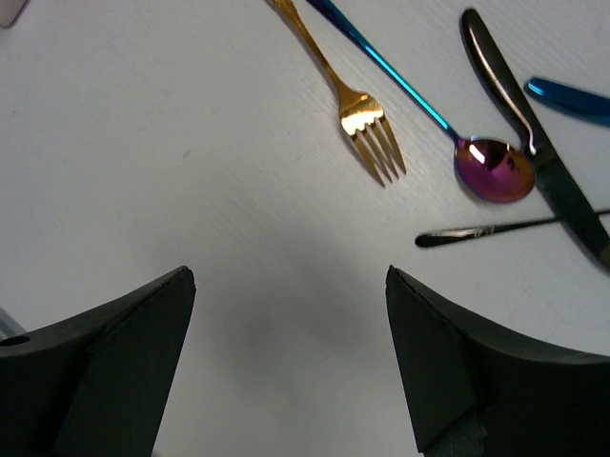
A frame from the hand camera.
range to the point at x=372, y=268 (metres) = 0.28
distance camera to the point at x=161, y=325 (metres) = 0.11
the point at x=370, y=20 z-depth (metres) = 0.26
